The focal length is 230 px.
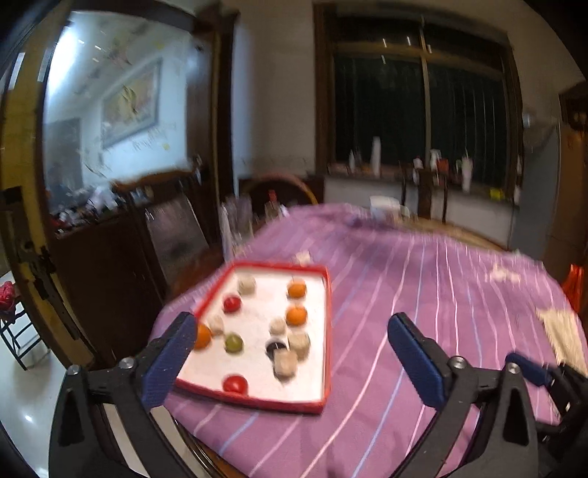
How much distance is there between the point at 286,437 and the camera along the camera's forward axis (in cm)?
17.5

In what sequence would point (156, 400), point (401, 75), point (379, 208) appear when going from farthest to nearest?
point (401, 75) > point (379, 208) > point (156, 400)

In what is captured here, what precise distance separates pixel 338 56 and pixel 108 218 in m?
2.080

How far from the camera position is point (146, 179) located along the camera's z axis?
0.605 metres

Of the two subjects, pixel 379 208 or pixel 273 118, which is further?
pixel 273 118

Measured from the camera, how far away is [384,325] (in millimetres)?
329

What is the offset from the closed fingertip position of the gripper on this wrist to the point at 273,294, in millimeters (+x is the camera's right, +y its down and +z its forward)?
(-37, 52, 287)

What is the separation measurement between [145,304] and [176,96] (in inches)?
57.70

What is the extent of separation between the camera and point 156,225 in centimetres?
64.5

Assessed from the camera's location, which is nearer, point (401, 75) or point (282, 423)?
point (282, 423)

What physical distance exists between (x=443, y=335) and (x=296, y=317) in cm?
24.8

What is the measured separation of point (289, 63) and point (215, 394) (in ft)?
7.111

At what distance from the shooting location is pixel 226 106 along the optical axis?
1547mm

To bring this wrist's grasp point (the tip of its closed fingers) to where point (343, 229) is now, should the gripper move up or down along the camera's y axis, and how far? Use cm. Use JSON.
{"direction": "up", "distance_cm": 9.2}

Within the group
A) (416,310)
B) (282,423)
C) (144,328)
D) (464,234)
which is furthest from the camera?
(144,328)

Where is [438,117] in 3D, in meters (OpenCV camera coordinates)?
(1.186, -1.062, 1.331)

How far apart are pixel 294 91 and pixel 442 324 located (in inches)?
76.20

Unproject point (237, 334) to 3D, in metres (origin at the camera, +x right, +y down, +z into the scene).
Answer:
(-0.078, 0.121, 0.294)

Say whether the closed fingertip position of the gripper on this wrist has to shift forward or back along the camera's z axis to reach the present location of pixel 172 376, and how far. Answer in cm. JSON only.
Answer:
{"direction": "back", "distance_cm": 6.1}

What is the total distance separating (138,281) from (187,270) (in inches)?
27.80

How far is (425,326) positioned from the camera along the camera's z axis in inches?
12.43

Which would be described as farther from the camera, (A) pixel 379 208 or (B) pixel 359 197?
(B) pixel 359 197

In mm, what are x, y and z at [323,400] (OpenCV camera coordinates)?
(31, 156, 191)

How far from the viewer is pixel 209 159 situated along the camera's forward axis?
1526 millimetres

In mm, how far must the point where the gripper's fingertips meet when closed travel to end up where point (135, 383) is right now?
96

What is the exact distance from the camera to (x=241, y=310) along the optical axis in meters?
0.373

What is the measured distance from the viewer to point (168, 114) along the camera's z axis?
122.1cm
